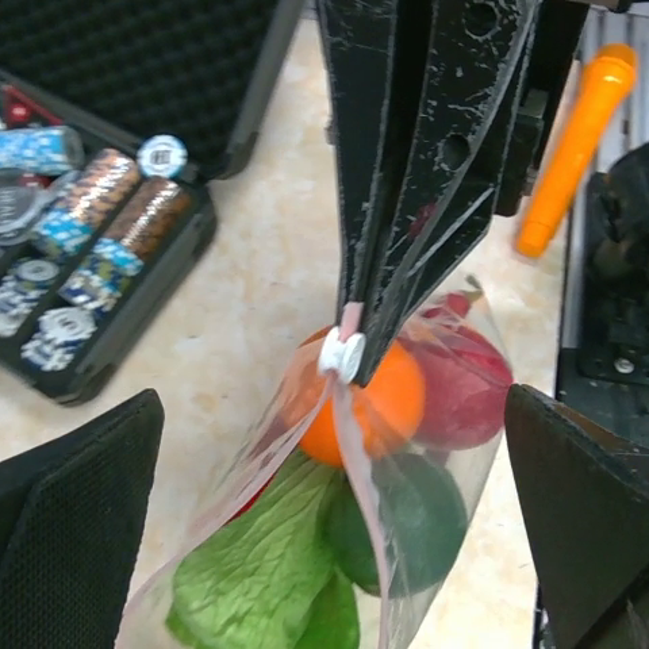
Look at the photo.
1. Which of the white slider at (x=341, y=352) or the green leaf at (x=249, y=582) would a ball rolled straight from the camera at constant speed hit first, if aimed at each in turn?
The white slider
2. Would the white slider at (x=341, y=352) need a longer hook than the green leaf at (x=249, y=582) to pull it in to the camera?
No
3. Cutting away the image from the bottom up, is the white slider at (x=341, y=352) gone before the green leaf at (x=249, y=582)?
No
